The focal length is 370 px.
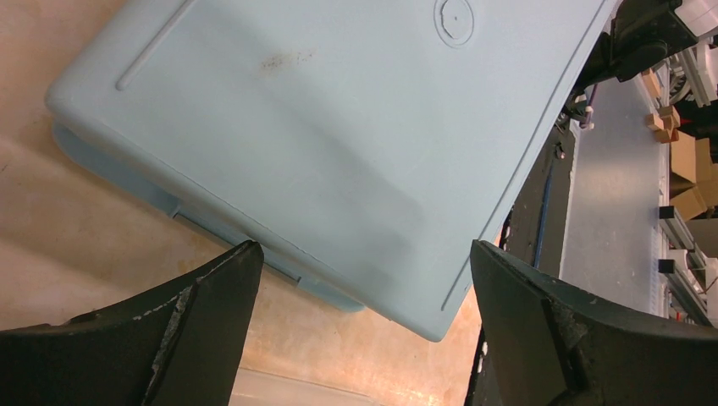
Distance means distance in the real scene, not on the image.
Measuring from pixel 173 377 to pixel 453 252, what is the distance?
13.4cm

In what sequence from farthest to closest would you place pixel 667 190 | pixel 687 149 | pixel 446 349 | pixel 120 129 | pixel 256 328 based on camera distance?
1. pixel 687 149
2. pixel 667 190
3. pixel 446 349
4. pixel 256 328
5. pixel 120 129

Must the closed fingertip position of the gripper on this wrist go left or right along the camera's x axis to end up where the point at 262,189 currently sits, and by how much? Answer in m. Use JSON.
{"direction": "left", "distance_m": 0.039}

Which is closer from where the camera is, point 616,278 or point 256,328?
point 256,328

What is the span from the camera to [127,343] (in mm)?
66

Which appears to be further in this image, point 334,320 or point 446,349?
point 446,349

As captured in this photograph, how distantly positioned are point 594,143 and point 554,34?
46.5 cm

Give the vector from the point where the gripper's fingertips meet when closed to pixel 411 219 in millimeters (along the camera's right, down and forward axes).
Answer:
(22, -12, 21)

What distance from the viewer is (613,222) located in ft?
1.950

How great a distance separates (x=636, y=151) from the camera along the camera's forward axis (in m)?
0.723

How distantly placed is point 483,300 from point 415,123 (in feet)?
0.271

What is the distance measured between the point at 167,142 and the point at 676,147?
3541 millimetres

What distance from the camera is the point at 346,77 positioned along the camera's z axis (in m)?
0.153

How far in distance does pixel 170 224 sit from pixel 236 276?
0.095 metres

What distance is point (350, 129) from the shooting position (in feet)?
0.506

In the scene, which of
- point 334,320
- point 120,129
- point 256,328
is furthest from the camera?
point 334,320

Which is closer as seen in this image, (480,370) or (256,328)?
(256,328)

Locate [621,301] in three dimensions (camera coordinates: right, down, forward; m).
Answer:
(0.410, 0.157, 0.577)

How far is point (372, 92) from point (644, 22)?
0.433m

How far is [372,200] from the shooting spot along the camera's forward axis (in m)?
0.161

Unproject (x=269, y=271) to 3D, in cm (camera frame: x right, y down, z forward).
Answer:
(-5.9, 4.2, 22.5)

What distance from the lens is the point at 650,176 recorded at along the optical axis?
0.765 m

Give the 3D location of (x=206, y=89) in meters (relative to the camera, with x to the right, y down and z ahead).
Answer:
(-0.056, -0.040, 0.129)

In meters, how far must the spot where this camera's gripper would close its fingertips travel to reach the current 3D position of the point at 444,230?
0.049

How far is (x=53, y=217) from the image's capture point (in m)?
0.163

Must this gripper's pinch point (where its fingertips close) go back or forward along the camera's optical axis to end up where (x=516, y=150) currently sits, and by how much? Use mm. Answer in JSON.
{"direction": "forward", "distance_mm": 47}

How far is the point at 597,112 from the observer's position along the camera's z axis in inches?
24.13
